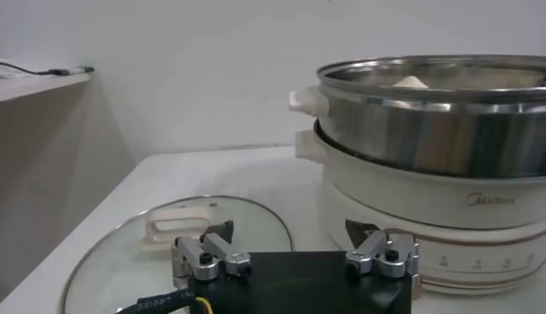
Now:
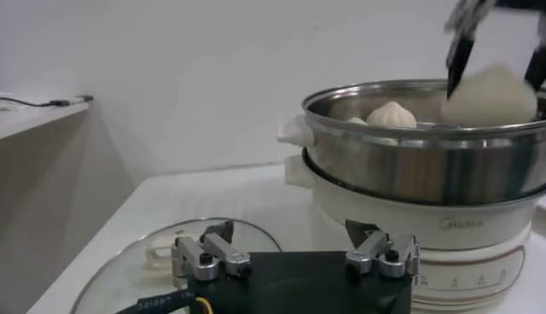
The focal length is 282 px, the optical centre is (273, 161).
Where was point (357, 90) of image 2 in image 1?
[375, 64]
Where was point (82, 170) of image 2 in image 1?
[83, 145]
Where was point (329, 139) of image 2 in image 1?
[346, 106]
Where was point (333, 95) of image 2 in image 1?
[349, 68]
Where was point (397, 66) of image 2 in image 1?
[414, 45]
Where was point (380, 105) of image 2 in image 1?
[398, 80]
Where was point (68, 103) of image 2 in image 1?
[68, 73]
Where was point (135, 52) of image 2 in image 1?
[138, 21]
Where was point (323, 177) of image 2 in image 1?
[337, 148]
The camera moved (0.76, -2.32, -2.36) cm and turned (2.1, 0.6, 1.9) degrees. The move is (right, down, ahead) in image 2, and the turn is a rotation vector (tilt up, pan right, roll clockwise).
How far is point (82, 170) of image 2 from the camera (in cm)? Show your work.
In image 1: (83, 145)
Lens distortion: small
Without the rotation = (83, 145) rotated by (-2.1, -0.6, -1.9) degrees = (79, 162)
Shift in y = 162 - 170 = -8 px, too small to triangulate
Estimated depth ≈ 74.6 cm
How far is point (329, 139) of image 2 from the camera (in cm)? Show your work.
In image 1: (346, 106)
Lens distortion: small
Without the rotation = (346, 106) rotated by (-2.1, -0.6, -1.9) degrees = (341, 114)
Shift in y = 114 - 139 = -25 px
Pixels from centre = 114 - 161 = -47 px
Depth = (focal length · move down - pixels from centre · move ahead) / shift = (282 · (-2.32) - (-47) · (-2.36)) / (-25) = (-654.24 - 110.92) / (-25) = -765.16 / (-25) = 30.6 cm
